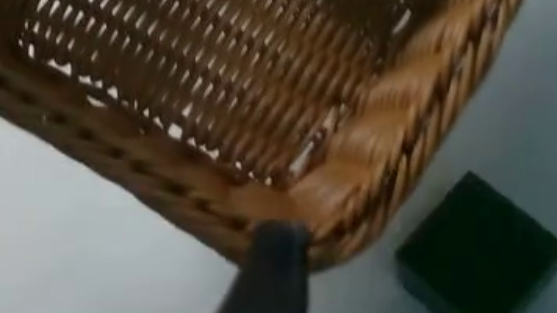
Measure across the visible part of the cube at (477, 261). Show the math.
True span: about 5.1 cm
Opposite edges: (427, 219), (528, 305)
Span in pixels = sqrt((528 - 427)^2 + (305 - 219)^2) = 133 px
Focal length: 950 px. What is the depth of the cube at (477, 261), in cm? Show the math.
Distance = focal length * true span / span in pixels = 950 * 5.1 / 133 = 36.4 cm
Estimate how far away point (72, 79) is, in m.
0.337
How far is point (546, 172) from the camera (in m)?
0.449
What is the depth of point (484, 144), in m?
0.460
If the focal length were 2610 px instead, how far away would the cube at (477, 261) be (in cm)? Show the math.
Distance = focal length * true span / span in pixels = 2610 * 5.1 / 133 = 100.1 cm
